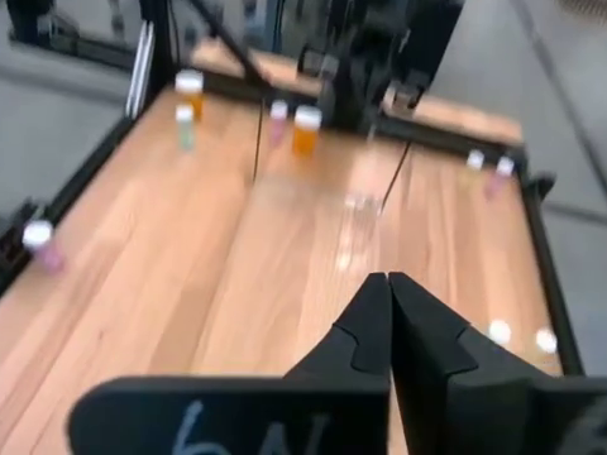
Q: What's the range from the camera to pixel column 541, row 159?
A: Maybe 92.7 in.
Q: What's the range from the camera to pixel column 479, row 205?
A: Maybe 28.6 in.
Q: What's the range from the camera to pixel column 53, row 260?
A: Maybe 20.9 in.
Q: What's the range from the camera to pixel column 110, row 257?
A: Maybe 22.0 in.
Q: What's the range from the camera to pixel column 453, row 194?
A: Maybe 29.0 in.
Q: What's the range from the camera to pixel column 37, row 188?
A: Maybe 63.2 in.
